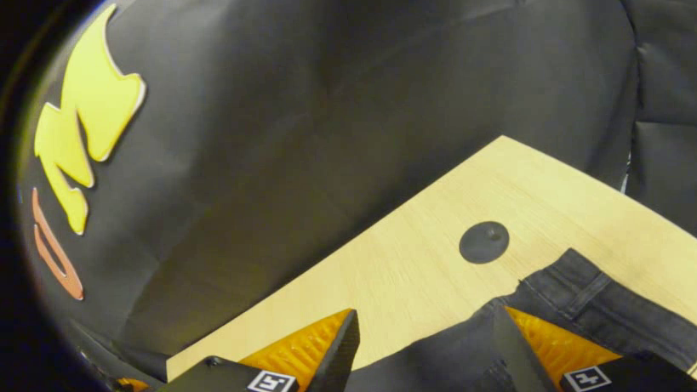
**Question:** How far is the point at column 290, row 258 away from the point at column 477, row 336? I need it in centimeters. Digits only.
**Answer:** 30.7

**Question:** How do the point at column 219, row 272 and the point at column 477, row 336 compare, which is closer to the camera?
**Answer:** point at column 477, row 336

**Question:** How far does the point at column 206, row 322 lie from the point of view of this shot? I need it in centimeters. Digits only.
**Answer:** 47.2

**Question:** Find the depth of the point at column 229, row 217. I need it in centimeters. Digits only.
**Answer:** 35.8

**Question:** How far is the point at column 219, row 272 to the point at column 206, row 322? I need it in centimeters. Digits only.
**Answer:** 20.9

**Question:** Figure out the depth difference between the point at column 290, row 258 and the closer point at column 229, row 138
I need it in centimeters. Digits only.
**Answer:** 8.3

**Question:** How far apart, point to point, are the point at column 229, row 138 and the point at column 229, row 217? I need it in centimeters. Digits only.
**Answer:** 12.0

**Question:** What depth would a depth sensor at the camera report for the point at column 534, row 192? I need it in centimeters. Digits only.
**Answer:** 24.2

